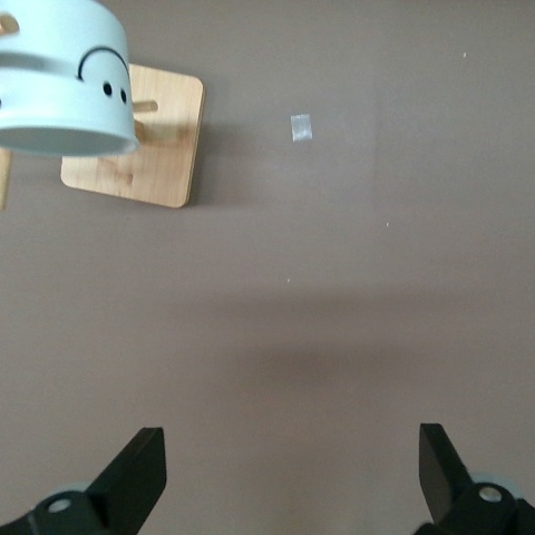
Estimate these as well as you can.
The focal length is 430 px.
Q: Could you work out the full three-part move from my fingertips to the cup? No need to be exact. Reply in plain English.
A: Using the gripper's own axes, the move from the fingertips to the cup is 0.15 meters left, 0.16 meters up and 0.11 meters forward.
